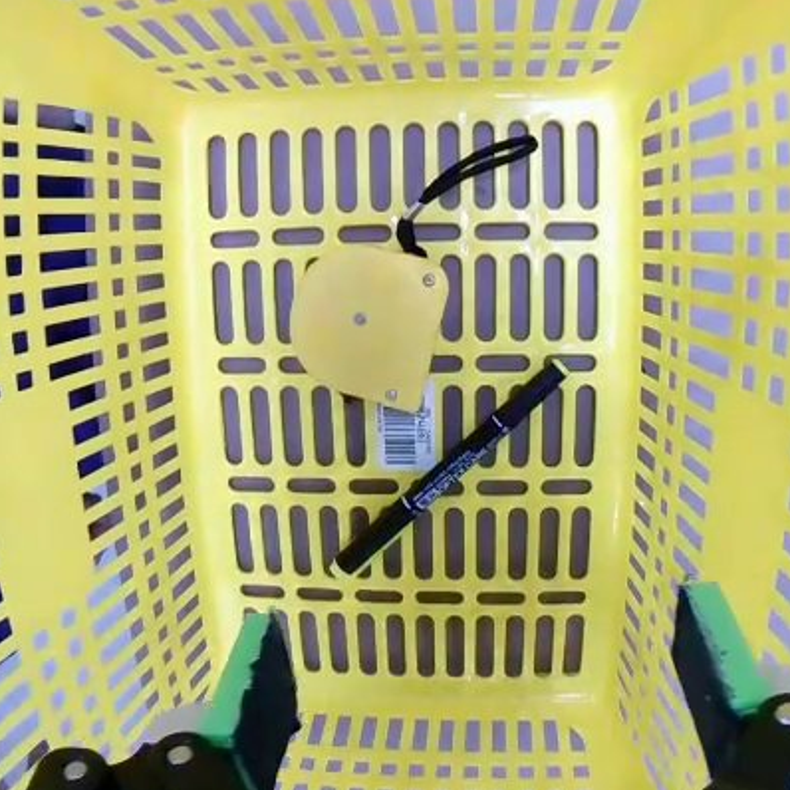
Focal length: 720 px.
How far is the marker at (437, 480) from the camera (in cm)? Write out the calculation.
Real size ≈ 12.8 cm
Edge pixels: (340, 569), (562, 367)
Apparent size = √((562 − 340)² + (569 − 367)²) = 300 px
Depth = focal length × real size / apparent size = 720 × 12.8 / 300 = 30.7 cm
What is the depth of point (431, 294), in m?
0.267
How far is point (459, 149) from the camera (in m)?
0.275
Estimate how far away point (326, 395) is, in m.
0.302
